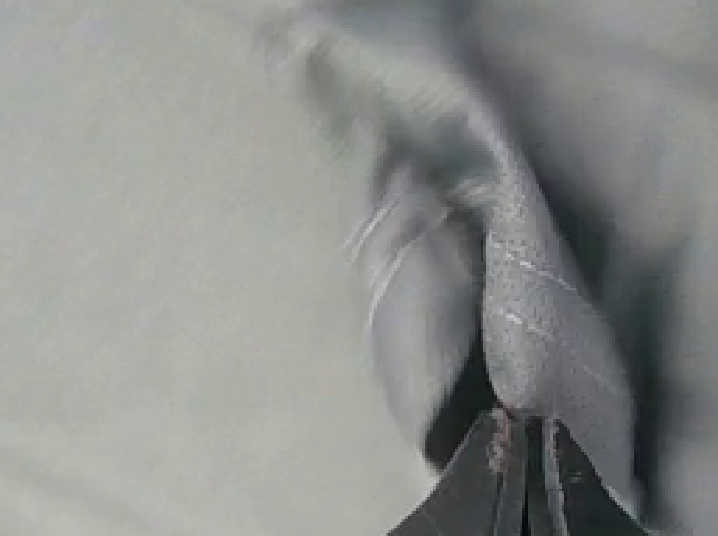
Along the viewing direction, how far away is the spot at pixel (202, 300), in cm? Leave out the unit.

19.8

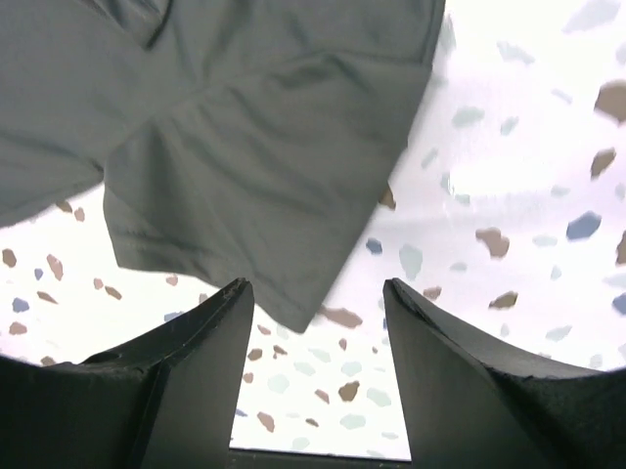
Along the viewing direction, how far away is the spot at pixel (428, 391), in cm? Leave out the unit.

9.2

